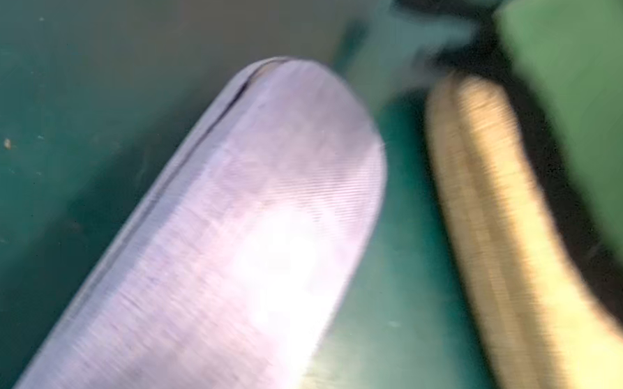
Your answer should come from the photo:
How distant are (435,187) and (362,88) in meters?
0.051

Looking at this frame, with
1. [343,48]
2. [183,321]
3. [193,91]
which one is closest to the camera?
[183,321]

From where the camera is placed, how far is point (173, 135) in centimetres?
15.2

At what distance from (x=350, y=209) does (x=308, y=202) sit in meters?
0.015

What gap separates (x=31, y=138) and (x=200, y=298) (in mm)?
69

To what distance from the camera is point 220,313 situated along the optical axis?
0.116 meters

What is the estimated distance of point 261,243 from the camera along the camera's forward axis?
0.126m

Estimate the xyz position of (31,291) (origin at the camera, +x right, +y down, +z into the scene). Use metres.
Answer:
(-0.080, 0.027, 0.119)

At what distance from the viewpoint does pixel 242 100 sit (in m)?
0.131

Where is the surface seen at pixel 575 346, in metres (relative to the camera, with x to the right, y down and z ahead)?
(0.089, 0.050, 0.203)

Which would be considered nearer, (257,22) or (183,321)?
(183,321)

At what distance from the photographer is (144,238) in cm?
11.0

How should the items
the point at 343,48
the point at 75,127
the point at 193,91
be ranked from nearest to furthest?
the point at 75,127, the point at 193,91, the point at 343,48

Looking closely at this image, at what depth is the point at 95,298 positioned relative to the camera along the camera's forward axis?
0.335 feet

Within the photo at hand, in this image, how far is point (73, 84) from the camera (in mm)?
133

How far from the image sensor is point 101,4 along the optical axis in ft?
0.462

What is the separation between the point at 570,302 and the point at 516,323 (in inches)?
0.73

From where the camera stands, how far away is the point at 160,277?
0.355 ft

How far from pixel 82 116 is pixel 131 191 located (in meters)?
0.027

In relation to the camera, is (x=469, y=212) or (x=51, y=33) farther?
(x=469, y=212)

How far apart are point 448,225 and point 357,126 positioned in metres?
0.088

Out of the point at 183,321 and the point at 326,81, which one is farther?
the point at 326,81

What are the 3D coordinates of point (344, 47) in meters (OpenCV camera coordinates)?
(0.011, -0.056, 0.201)
